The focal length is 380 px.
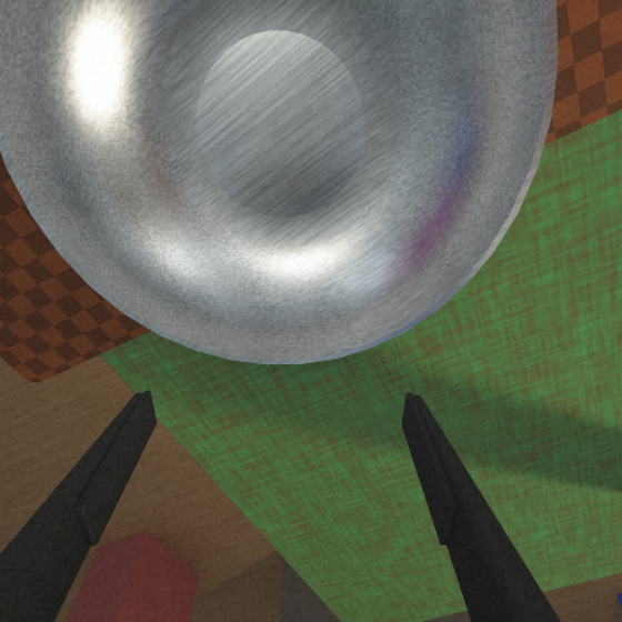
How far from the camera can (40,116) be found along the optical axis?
0.14 meters

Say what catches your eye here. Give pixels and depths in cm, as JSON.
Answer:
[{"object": "bowl", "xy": [276, 157], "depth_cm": 18.5}]

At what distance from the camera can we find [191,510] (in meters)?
1.29

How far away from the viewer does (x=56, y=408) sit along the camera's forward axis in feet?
3.48

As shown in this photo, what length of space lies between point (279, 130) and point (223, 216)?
0.165 feet

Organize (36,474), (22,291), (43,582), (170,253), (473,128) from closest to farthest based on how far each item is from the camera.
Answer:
1. (43,582)
2. (473,128)
3. (170,253)
4. (22,291)
5. (36,474)

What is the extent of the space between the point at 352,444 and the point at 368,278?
0.492ft

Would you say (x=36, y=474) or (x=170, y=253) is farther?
(x=36, y=474)

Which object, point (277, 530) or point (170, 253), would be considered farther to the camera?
point (277, 530)

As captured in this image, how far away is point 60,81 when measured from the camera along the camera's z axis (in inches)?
5.77

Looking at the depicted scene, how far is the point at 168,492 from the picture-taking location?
124.8 centimetres

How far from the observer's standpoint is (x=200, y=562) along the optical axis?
1448 mm

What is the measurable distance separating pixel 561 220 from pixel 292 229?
14.8cm

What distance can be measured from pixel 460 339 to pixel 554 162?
4.36 inches

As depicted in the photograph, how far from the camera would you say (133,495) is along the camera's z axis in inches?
49.24

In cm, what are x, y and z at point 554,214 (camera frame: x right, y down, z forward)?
(13.3, -5.3, 20.8)

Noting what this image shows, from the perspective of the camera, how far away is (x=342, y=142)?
0.600 feet

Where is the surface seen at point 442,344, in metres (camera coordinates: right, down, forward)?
(0.086, 0.022, 0.247)
